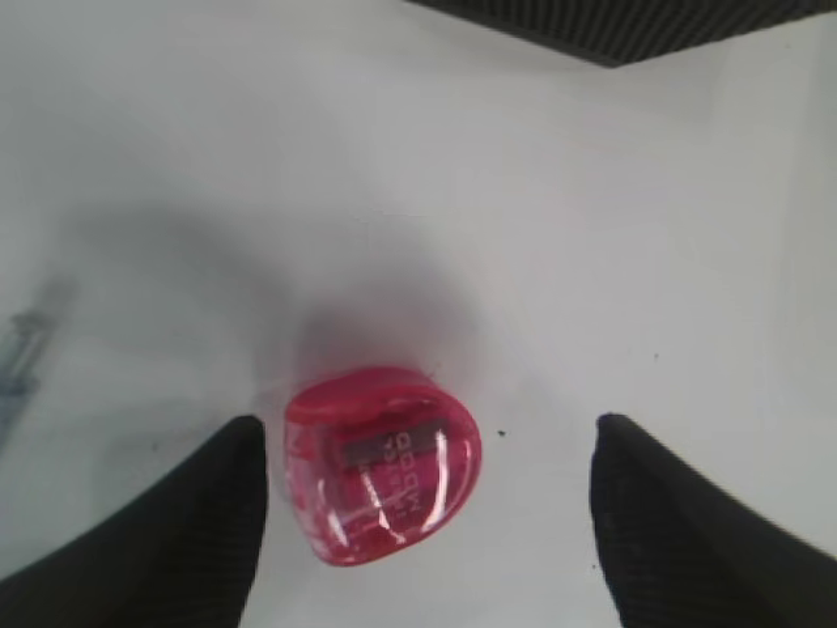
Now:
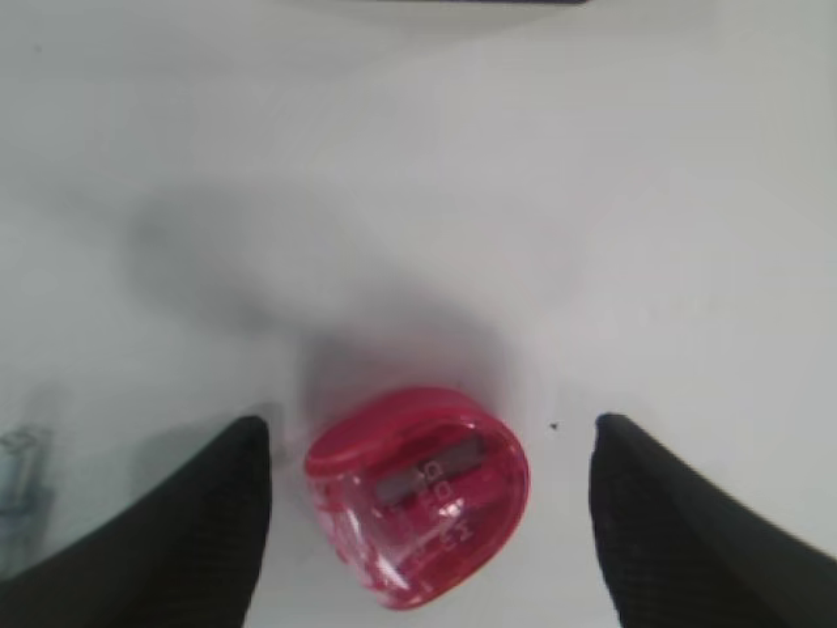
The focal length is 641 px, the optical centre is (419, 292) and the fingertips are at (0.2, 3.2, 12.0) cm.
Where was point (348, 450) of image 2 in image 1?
[325, 407]
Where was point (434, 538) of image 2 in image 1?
[389, 504]
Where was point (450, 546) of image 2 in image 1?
[400, 514]
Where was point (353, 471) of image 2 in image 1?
[327, 426]
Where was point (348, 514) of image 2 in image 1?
[313, 465]
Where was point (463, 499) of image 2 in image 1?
[418, 474]
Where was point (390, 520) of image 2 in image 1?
[351, 478]
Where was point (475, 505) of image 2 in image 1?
[428, 481]
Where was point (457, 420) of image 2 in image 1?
[429, 400]
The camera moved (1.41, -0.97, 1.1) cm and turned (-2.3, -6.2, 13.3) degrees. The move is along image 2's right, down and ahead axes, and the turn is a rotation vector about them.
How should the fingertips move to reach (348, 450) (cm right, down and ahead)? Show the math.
In image 1: (325, 407)
Lens distortion: small
With the camera's turn undone = (325, 407) rotated by (2.3, 6.2, -13.3) degrees = (420, 390)
Disparity in x = 420 - 348 = 72 px
Pixels from centre = 420 - 419 = 1 px
Depth = (focal length × move right - pixels from centre × move ahead) / disparity = (641 × 1.41 - 1 × 1.1) / 72 = (903.81 - 1.1) / 72 = 902.71 / 72 = 12.5 cm
Right of the camera = (x - centre x) × depth / focal length = (348 - 419) × 12.5 / 641 = -1.4 cm
Down from the camera = (y - centre y) × depth / focal length = (450 - 292) × 12.5 / 641 = 3.1 cm
Offset = (right, down, depth) - fingertips = (-1.4, 3.1, 12.5) - (0.2, 3.2, 12.0) = (-1.6, -0.1, 0.5) cm
Would closing now pinch that exact spot? yes
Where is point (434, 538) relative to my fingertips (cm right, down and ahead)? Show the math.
In image 1: (389, 504)
Lens distortion: small
With the camera's turn undone = (389, 504) rotated by (2.3, 6.2, -13.3) degrees = (504, 470)
Disparity in x = 504 - 434 = 70 px
Pixels from centre = 504 - 419 = 85 px
Depth = (focal length × move right - pixels from centre × move ahead) / disparity = (641 × 1.41 - 85 × 1.1) / 70 = (903.81 - 93.5) / 70 = 810.31 / 70 = 11.6 cm
Right of the camera = (x - centre x) × depth / focal length = (434 - 419) × 11.6 / 641 = 0.3 cm
Down from the camera = (y - centre y) × depth / focal length = (538 - 292) × 11.6 / 641 = 4.5 cm
Offset = (right, down, depth) - fingertips = (0.3, 4.5, 11.6) - (0.2, 3.2, 12.0) = (0.1, 1.3, -0.4) cm
Would closing now pinch that exact spot? yes
